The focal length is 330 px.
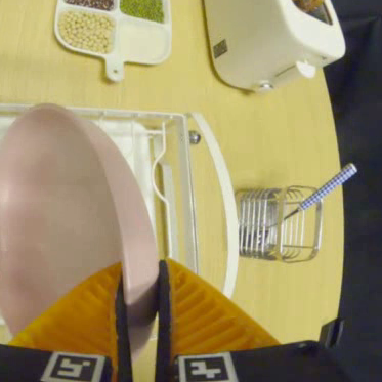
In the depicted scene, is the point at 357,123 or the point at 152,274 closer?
the point at 152,274

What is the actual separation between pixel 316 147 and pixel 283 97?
12.6 cm

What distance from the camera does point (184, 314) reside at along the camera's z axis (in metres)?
0.108

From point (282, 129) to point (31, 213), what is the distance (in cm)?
42.7

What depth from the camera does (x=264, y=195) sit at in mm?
441

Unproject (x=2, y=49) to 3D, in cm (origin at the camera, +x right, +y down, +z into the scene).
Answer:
(-21.4, -17.9, 29.8)

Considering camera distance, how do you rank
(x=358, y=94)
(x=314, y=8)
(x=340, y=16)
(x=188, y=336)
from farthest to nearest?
(x=358, y=94) > (x=340, y=16) > (x=314, y=8) > (x=188, y=336)

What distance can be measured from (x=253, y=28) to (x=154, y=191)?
0.263m

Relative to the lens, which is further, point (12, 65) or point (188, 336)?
point (12, 65)

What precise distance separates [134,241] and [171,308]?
0.119ft

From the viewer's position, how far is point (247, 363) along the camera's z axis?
0.244 feet

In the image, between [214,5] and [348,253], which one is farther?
[348,253]

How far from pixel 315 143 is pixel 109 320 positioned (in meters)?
0.560

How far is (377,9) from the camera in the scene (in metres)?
0.680

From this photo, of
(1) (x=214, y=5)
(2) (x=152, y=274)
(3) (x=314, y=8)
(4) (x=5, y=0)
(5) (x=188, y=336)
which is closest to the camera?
(5) (x=188, y=336)

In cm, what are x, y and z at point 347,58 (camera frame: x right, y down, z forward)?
(50.5, -44.2, 86.2)

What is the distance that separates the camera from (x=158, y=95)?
1.330ft

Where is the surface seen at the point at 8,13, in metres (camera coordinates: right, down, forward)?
(-0.219, -0.240, 0.298)

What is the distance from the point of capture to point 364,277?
3.005 ft

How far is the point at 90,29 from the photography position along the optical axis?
1.138 ft

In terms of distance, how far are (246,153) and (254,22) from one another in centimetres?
21.3

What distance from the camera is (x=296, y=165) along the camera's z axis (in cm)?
54.2

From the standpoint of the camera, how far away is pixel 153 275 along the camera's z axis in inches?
5.11
